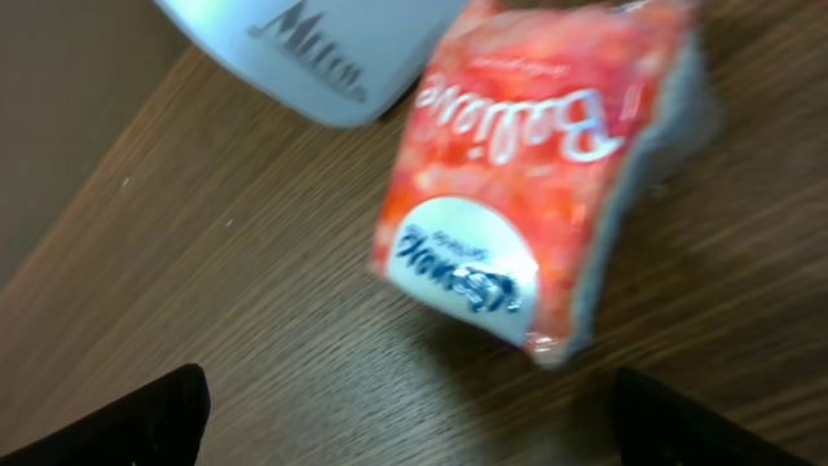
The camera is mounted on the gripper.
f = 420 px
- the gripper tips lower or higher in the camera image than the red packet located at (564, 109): lower
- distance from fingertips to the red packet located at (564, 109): 7 centimeters
